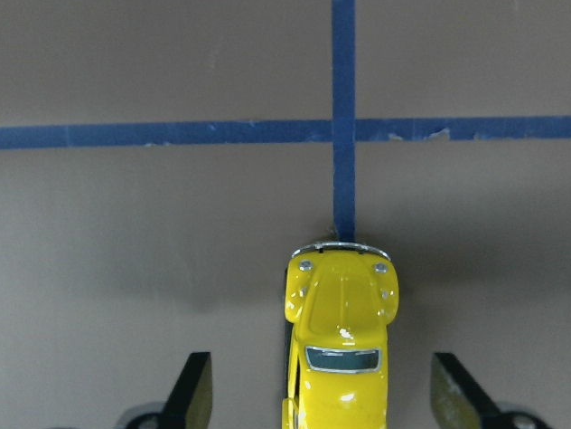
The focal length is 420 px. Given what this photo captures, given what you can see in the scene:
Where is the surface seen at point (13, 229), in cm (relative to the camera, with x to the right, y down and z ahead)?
(-12.2, 0.7, 19.1)

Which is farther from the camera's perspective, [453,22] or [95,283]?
[95,283]

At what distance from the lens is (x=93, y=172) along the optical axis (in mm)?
185

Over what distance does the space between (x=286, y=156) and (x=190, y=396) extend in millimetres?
103

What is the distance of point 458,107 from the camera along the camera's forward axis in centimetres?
17.6

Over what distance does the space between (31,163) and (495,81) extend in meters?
0.200

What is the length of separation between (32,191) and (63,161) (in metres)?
0.020

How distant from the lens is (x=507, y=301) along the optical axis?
0.633ft

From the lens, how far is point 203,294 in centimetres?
19.6

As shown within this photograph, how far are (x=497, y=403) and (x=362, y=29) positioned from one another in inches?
7.29

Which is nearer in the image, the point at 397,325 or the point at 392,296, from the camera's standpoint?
the point at 392,296

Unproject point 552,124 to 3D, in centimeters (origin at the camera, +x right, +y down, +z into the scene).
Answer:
(11.3, -3.8, 17.6)

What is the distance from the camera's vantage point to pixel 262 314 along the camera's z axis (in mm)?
197

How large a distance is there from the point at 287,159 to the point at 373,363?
0.088 m

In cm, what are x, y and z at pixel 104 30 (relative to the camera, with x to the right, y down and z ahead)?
(-7.4, -7.5, 17.2)

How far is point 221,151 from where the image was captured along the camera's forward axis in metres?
0.182

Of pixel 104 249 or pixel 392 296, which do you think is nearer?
pixel 392 296

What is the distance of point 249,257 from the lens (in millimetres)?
191

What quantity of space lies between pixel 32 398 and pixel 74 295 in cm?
6.0

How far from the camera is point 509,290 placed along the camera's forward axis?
0.630 feet

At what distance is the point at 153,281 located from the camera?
0.195m
